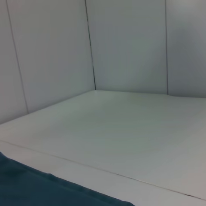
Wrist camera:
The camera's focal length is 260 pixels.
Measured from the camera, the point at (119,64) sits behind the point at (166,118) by 348 mm.
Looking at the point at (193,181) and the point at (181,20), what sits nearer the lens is the point at (193,181).
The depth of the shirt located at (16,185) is 519 mm.
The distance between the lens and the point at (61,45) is 1099 mm.
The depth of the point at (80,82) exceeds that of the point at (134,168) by 685 mm.
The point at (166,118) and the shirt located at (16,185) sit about 475 mm from each other.
